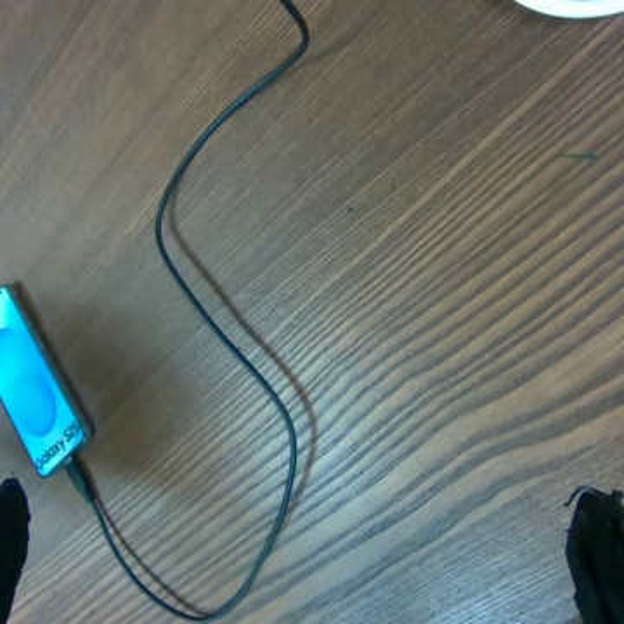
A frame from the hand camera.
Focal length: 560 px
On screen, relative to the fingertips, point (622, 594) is lower.
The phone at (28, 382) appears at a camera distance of 43.6 centimeters.
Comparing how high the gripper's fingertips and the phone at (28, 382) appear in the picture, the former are lower.
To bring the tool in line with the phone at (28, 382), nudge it left.
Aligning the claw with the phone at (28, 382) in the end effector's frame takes 21.3 centimeters to the left and 16.1 centimeters down.
